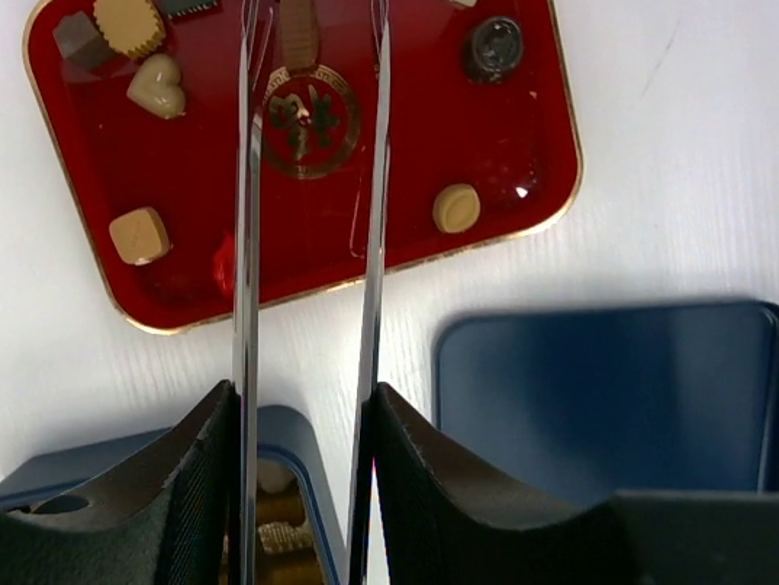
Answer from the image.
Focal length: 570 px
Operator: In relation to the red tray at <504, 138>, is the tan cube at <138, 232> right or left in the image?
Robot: Left.
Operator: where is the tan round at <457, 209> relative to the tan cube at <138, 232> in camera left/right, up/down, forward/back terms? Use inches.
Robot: 6.2 in to the right, 0.4 in up, 0.5 in back.
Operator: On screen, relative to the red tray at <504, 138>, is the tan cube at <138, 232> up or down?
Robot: Down.
